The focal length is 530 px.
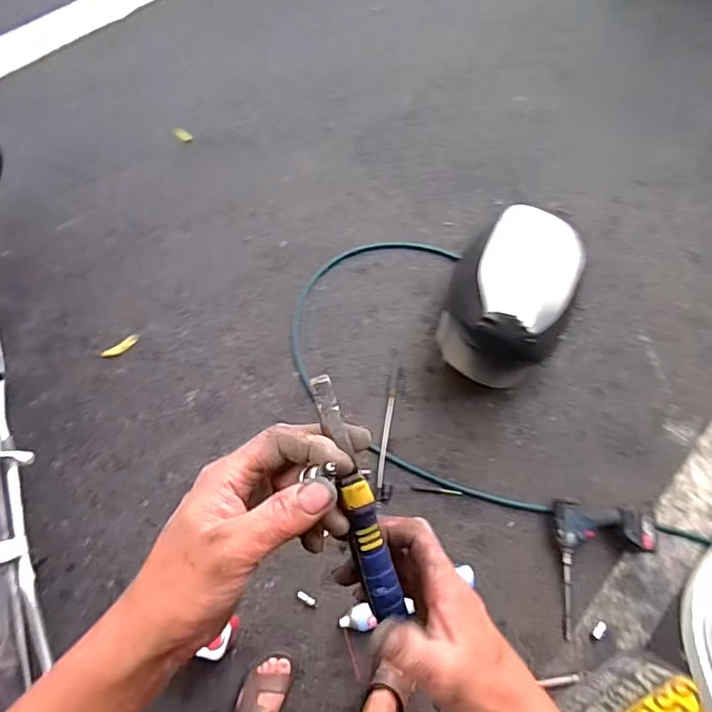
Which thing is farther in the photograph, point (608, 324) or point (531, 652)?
point (608, 324)

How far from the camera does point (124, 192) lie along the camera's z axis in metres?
1.555

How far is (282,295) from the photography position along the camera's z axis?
1521mm

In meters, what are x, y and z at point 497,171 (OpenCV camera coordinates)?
(0.466, -0.609, 1.756)

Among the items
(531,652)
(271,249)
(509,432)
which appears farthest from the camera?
(271,249)

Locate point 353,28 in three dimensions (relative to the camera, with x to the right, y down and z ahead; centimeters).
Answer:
(-0.9, -119.6, 194.8)

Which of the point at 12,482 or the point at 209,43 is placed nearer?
the point at 12,482

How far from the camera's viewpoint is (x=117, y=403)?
4.413 ft

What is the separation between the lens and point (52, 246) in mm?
1465

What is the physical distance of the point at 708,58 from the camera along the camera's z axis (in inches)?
75.72

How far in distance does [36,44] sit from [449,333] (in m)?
1.591

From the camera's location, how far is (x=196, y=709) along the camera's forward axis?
43.47 inches

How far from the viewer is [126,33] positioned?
5.891 feet

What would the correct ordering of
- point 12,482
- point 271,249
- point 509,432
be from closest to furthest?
point 12,482
point 509,432
point 271,249

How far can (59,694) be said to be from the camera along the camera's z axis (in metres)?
0.262

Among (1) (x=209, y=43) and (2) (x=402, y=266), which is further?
(1) (x=209, y=43)

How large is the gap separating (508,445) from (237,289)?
2.868 ft

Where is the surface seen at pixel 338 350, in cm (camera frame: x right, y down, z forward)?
(-5.0, -1.5, 148.2)

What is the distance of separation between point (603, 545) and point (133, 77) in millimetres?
1966

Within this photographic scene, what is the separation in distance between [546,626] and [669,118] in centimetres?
172.5

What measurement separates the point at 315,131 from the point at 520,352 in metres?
1.046

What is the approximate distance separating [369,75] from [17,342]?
4.678 feet

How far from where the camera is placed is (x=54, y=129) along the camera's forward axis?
5.155 ft
